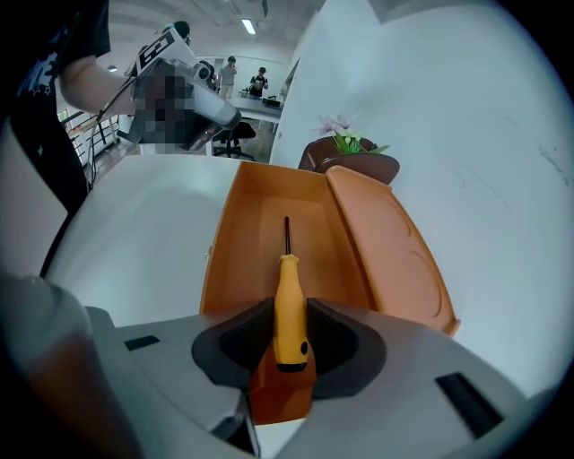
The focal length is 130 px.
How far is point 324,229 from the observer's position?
20.2 centimetres

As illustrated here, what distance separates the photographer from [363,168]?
0.656ft

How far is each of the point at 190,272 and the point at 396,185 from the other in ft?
1.217

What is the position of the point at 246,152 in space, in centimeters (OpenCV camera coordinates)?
(-69.2, -127.3, 200.6)

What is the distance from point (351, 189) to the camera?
18.7 centimetres

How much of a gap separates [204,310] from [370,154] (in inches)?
11.05

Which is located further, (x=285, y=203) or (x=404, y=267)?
(x=285, y=203)

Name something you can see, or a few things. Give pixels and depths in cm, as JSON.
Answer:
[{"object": "screwdriver", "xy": [287, 300], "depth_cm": 10.4}, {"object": "orange container", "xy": [244, 241], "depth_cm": 15.4}]

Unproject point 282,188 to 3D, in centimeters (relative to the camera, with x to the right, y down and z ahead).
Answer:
(-0.8, -6.4, 20.3)

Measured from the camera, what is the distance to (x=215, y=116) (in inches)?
4.35

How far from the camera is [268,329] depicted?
9.4 centimetres

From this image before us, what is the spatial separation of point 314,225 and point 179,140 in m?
0.224

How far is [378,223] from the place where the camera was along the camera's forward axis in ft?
0.532

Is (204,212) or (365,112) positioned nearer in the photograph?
(204,212)

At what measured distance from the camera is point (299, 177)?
19.3 cm

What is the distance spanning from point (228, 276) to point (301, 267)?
0.276ft

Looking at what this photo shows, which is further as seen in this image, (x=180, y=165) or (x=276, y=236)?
(x=180, y=165)

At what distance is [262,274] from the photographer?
0.455 feet
